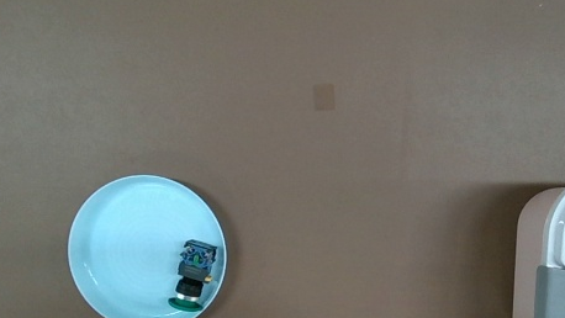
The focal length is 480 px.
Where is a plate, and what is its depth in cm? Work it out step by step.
Pixel: (132, 227)
Endpoints: (68, 253), (226, 253)
Span in pixels = 226 - 68 = 158 px
Real span ≈ 18.5 cm
Depth = focal length * real span / span in pixels = 480 * 18.5 / 158 = 56.2 cm
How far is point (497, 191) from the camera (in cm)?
55.5
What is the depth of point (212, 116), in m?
0.551
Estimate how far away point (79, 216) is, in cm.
54.9
